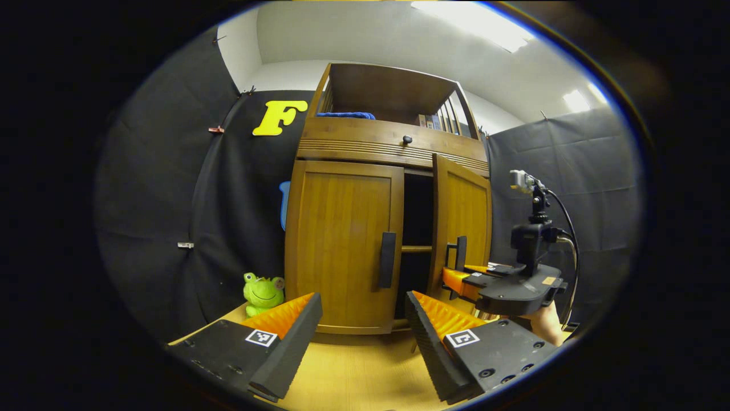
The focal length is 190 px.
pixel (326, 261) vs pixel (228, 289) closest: pixel (326, 261)
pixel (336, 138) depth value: 45.2 cm
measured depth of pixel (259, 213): 82.7 cm
